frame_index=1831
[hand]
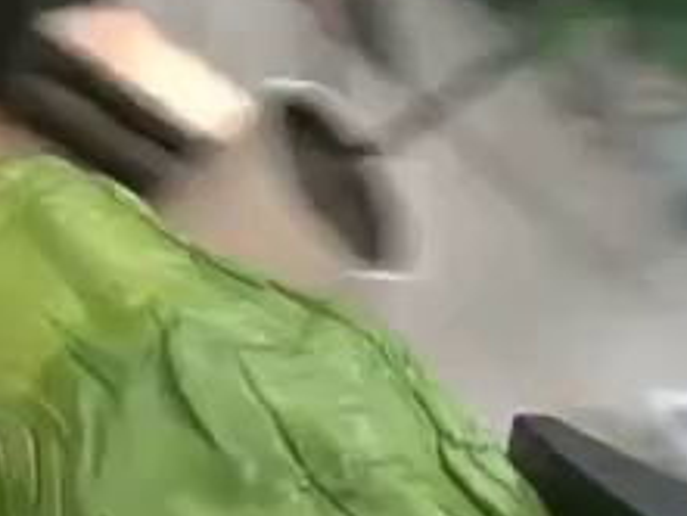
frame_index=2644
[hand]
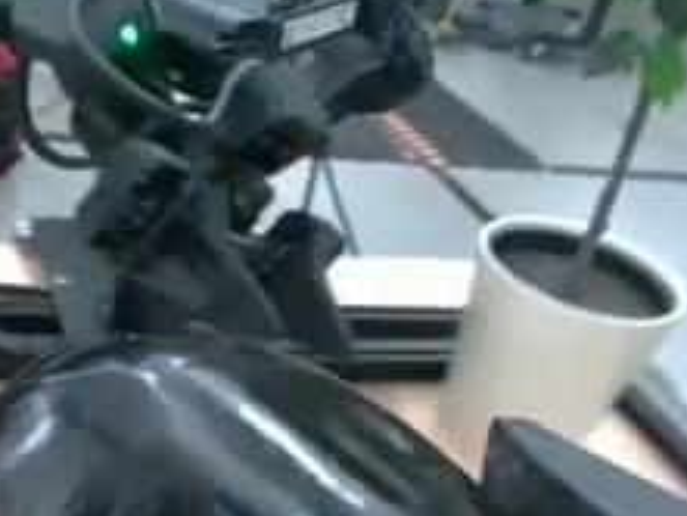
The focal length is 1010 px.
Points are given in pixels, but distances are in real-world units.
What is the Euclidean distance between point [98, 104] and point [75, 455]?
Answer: Somewhere around 43.6cm.
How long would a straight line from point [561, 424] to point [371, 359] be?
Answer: approx 12.9cm
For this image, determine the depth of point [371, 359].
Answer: It's roughly 73.2cm from the lens.
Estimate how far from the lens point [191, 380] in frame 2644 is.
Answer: Roughly 8.5cm from the viewpoint.
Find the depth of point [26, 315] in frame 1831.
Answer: Roughly 9.6cm.
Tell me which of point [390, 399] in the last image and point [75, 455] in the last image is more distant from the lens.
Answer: Point [390, 399] in the last image is the farther one.
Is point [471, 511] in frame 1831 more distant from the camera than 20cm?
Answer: No.
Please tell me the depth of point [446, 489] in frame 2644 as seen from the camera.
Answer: 9.0cm, roughly.
